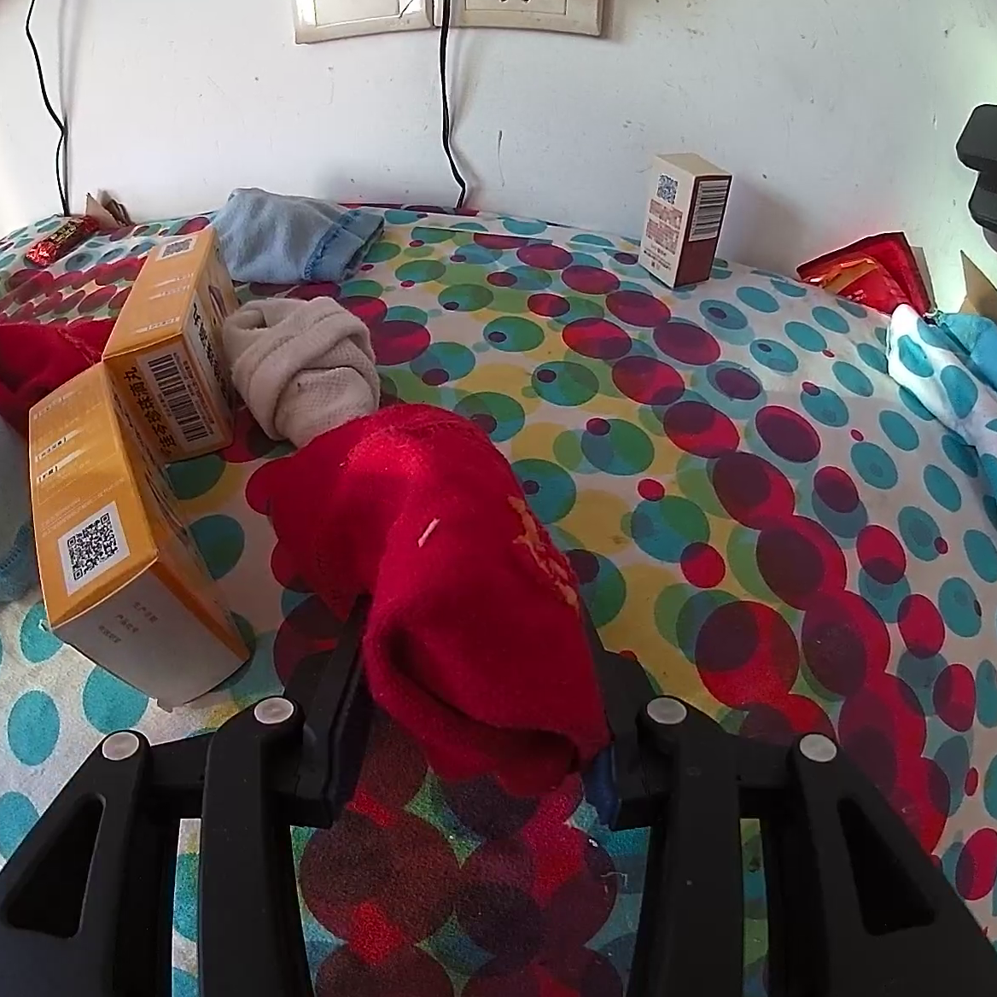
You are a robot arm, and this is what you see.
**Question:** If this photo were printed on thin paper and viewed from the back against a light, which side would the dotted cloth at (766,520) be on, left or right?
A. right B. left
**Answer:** B

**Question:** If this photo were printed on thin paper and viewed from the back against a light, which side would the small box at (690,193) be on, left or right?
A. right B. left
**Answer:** B

